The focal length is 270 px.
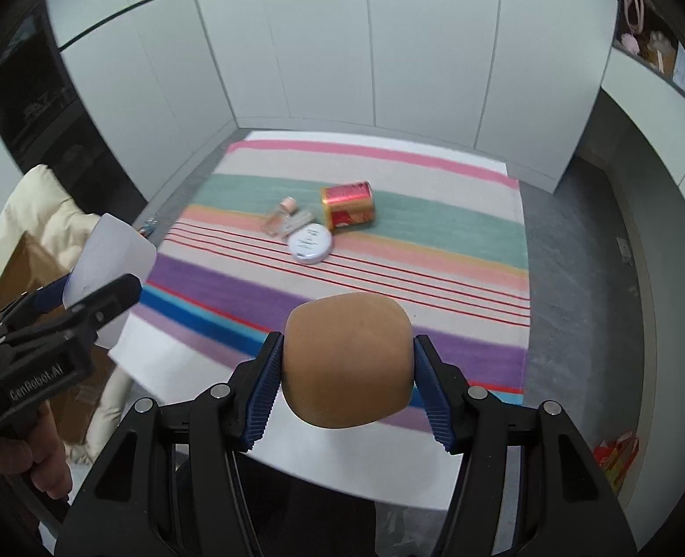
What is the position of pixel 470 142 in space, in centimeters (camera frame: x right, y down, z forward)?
(55.6, -58.5, 98.1)

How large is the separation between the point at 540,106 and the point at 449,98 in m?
0.381

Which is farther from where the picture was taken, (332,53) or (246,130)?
(246,130)

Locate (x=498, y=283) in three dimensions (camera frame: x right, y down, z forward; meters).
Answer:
(0.196, 0.007, 0.304)

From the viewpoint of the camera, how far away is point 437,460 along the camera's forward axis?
0.714 feet

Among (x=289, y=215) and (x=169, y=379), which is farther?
(x=289, y=215)

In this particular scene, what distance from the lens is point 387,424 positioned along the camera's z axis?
24.4 centimetres

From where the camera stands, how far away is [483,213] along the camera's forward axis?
35.9 cm

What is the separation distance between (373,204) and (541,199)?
3.551ft

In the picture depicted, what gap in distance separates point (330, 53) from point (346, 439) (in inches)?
49.71

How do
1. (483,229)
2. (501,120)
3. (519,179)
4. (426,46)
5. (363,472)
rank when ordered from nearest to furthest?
(363,472) → (483,229) → (426,46) → (501,120) → (519,179)

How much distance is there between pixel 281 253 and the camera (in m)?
0.356

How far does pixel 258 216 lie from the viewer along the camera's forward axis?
0.394 meters

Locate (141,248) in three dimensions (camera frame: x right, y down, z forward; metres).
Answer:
(-0.119, -0.017, 0.128)

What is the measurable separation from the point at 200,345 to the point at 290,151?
1.235 ft

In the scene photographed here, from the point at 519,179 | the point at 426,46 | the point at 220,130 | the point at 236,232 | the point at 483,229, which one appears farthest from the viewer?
the point at 220,130

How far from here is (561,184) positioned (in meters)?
0.977

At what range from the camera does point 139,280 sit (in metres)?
0.127

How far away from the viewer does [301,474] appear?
0.225 meters

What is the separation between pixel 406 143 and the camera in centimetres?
45.2

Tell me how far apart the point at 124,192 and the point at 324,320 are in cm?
134.8

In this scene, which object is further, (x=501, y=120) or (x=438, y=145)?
(x=438, y=145)

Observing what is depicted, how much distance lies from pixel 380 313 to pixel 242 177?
43.5 cm
